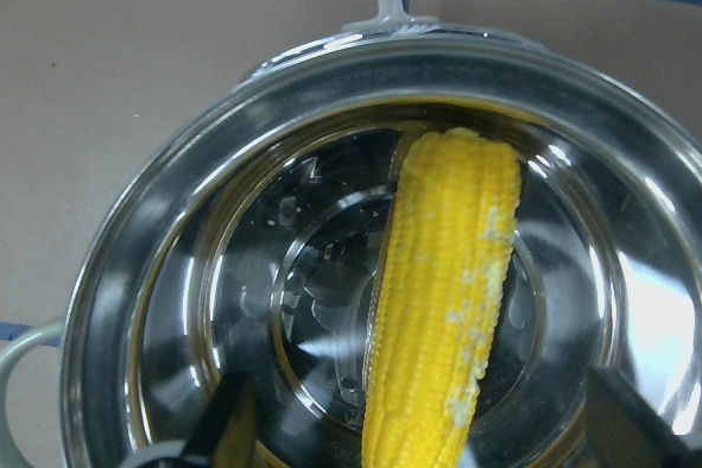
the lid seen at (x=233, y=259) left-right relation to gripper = left
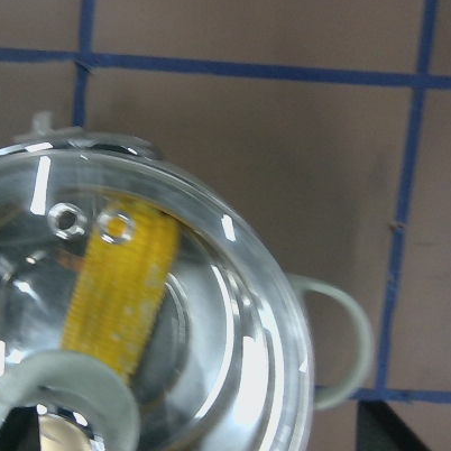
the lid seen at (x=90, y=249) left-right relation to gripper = left
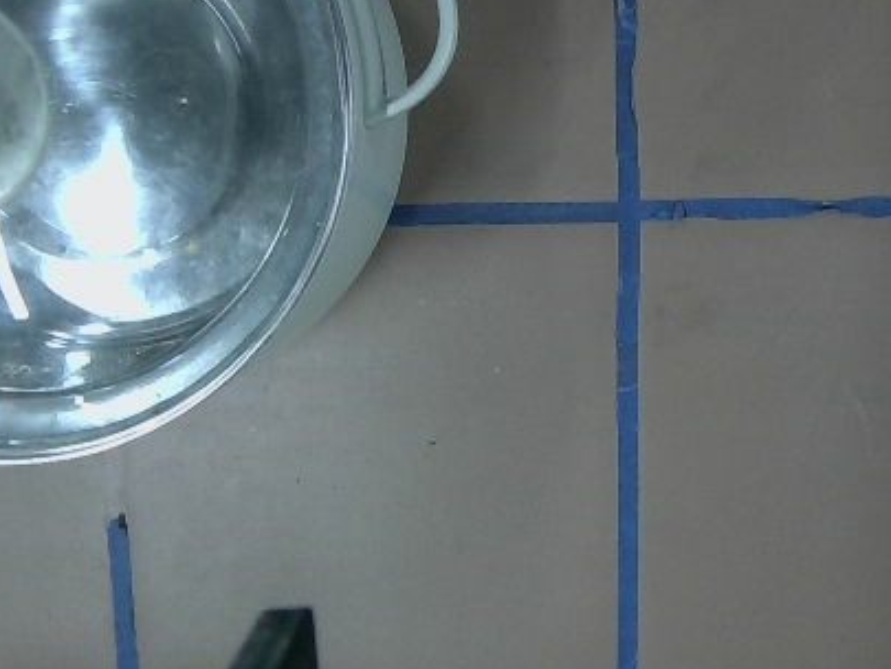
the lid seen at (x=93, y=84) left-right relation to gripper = left
